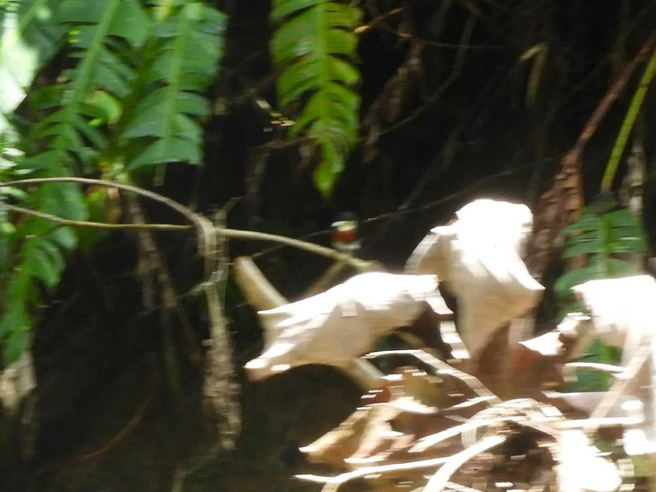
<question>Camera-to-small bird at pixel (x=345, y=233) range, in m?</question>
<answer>2.42 meters</answer>
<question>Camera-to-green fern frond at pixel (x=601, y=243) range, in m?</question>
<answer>2.66 meters</answer>
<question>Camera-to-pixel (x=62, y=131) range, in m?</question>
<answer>2.76 meters</answer>
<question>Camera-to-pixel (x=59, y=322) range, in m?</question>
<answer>3.57 meters</answer>
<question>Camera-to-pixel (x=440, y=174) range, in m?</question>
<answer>3.43 meters</answer>
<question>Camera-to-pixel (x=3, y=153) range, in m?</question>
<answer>2.79 meters</answer>
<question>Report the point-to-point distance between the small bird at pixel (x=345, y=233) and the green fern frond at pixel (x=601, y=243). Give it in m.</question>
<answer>0.65 meters</answer>
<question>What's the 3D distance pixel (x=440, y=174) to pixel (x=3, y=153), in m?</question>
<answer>1.31 meters</answer>
